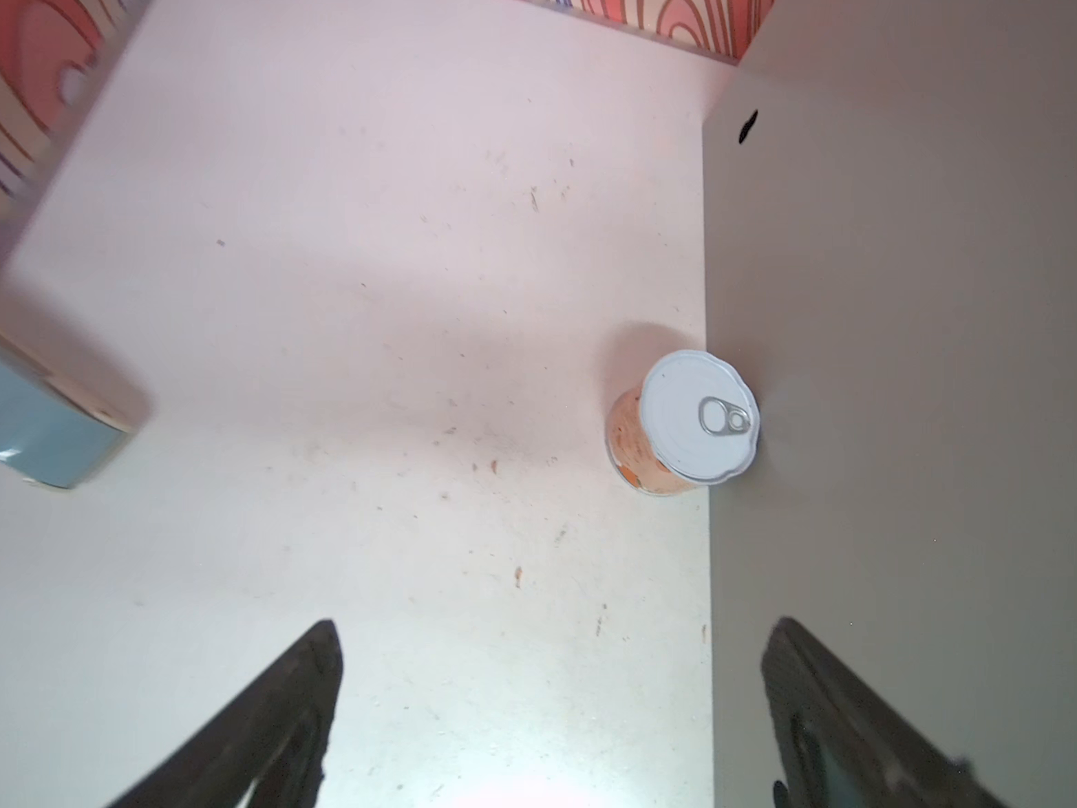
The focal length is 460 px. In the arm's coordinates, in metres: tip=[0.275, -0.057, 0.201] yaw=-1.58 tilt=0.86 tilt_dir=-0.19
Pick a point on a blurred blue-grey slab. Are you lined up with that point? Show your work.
Blurred blue-grey slab: at (7, 403)
Spot straight below the gripper: (475, 608)
Error right in the picture ≈ -0.221 m
Error up in the picture ≈ 0.086 m
Picture right, in the arm's axes = (cos(yaw), sin(yaw)) = (cos(-1.58), sin(-1.58)) = (-0.009, -1.000)
Picture up, in the arm's axes = (-sin(yaw), cos(yaw)) = (1.000, -0.009)
Move = error right · picture right + error up · picture up = -0.221 · (-0.009, -1.000) + 0.086 · (1.000, -0.009) = (0.088, 0.220) m
Goal = tip + move = (0.275, -0.057) + (0.088, 0.220) = (0.363, 0.163) m
Length of the move = √(0.088² + 0.220²) = 0.237 m
Lined up (within 0.02 m)? 0.237 ≥ 0.02, so no
